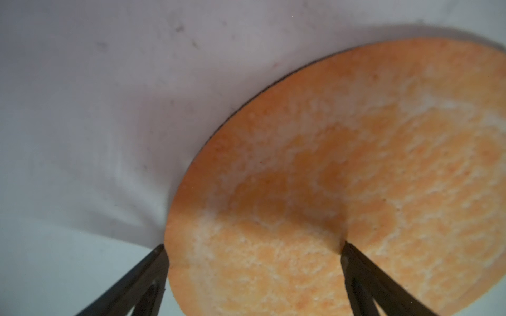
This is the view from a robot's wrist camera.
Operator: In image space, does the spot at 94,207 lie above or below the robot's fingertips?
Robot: above
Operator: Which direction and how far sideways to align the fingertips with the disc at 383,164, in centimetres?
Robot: right by 5.9 centimetres
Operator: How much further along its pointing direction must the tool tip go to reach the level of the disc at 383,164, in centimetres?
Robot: 0.7 centimetres
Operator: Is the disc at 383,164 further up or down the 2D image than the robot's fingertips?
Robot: up
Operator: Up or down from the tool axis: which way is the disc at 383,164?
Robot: up
